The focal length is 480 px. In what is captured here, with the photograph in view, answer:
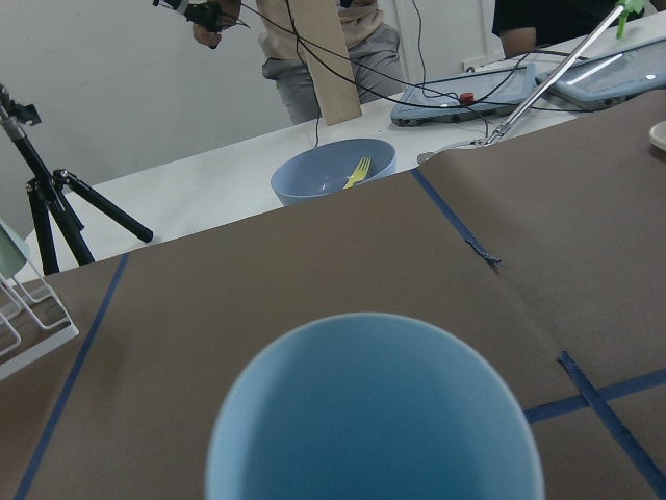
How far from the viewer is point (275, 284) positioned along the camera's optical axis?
49.8cm

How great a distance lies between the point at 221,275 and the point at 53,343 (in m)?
0.18

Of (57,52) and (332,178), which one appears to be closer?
(332,178)

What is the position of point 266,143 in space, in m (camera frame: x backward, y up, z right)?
(-1.202, 0.272, -0.165)

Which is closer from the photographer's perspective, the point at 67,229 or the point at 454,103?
the point at 67,229

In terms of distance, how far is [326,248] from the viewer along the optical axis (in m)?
0.53

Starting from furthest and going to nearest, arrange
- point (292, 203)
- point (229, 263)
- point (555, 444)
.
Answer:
point (292, 203), point (229, 263), point (555, 444)

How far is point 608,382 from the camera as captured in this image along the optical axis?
31.3 cm

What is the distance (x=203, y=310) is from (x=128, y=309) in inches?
3.87

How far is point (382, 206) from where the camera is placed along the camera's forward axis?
22.74 inches

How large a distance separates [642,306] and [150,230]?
2.583 feet

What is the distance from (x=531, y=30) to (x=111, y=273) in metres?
1.35

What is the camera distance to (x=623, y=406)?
297mm

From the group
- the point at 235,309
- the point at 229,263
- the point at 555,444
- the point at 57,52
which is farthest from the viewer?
the point at 57,52

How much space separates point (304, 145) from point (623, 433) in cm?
94.2

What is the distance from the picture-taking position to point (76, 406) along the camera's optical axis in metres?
0.42

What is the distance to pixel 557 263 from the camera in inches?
16.54

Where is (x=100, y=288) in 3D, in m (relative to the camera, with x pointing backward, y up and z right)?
(-0.583, -0.042, -0.281)

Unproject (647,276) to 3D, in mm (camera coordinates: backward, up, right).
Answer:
(-381, -19, 248)

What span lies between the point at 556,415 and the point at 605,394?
3.5 centimetres

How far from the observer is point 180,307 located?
505 millimetres

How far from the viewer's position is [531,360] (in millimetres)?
342

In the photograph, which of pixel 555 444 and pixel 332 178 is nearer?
pixel 555 444
